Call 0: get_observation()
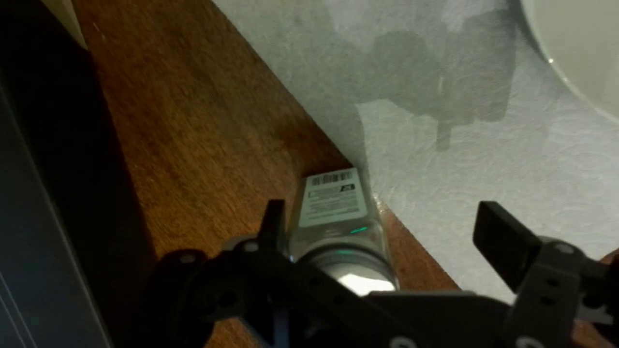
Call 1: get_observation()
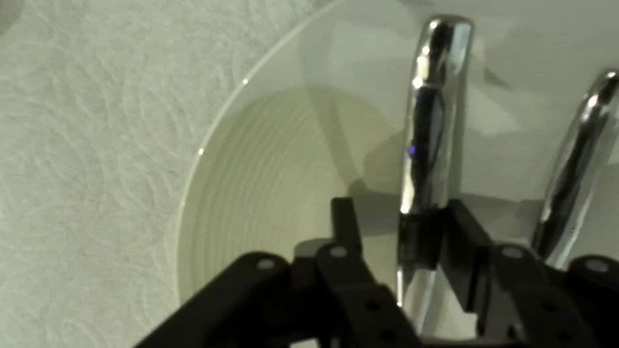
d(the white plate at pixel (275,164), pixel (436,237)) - 6 cm
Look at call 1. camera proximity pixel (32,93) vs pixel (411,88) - pixel (411,88)
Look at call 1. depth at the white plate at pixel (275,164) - 17 cm
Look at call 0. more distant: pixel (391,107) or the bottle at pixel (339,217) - pixel (391,107)
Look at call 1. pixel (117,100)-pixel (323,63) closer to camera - pixel (323,63)
